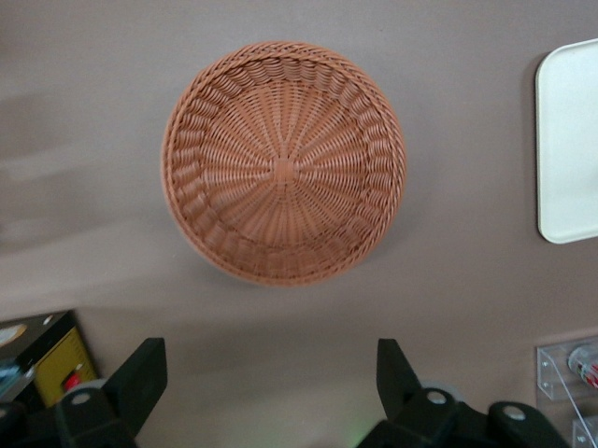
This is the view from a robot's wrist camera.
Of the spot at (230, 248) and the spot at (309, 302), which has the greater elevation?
the spot at (230, 248)
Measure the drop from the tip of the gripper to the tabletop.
roughly 346 mm
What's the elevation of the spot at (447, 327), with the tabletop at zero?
roughly 0 mm
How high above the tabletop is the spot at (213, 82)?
roughly 43 mm
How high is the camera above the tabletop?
roughly 488 mm
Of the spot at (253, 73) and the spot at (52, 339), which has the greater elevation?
the spot at (52, 339)
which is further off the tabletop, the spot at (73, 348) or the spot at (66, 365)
the spot at (66, 365)
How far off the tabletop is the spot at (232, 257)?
roughly 38 mm
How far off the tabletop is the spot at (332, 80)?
roughly 31 mm
